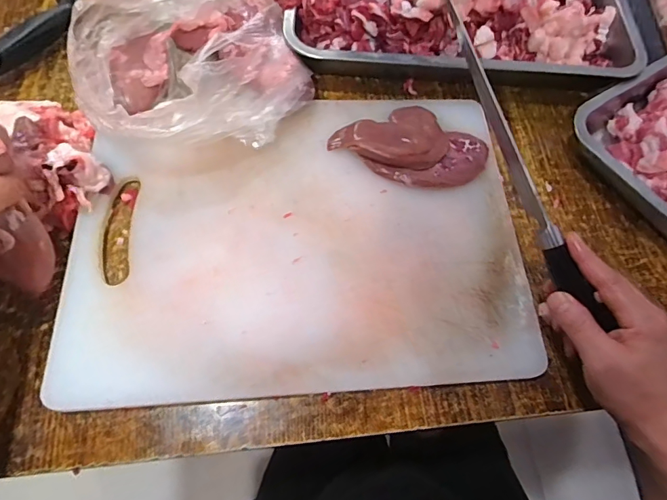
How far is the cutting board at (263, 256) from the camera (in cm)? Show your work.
Opposite edges: (39, 390), (547, 351)
Real size ~ 45.6 cm
Size in the image = sqrt((547 - 39)**2 + (390 - 351)**2) = 509 px
Focal length ~ 430 px
Depth = focal length * real size / size in the image = 430 * 45.6 / 509 = 38.5 cm
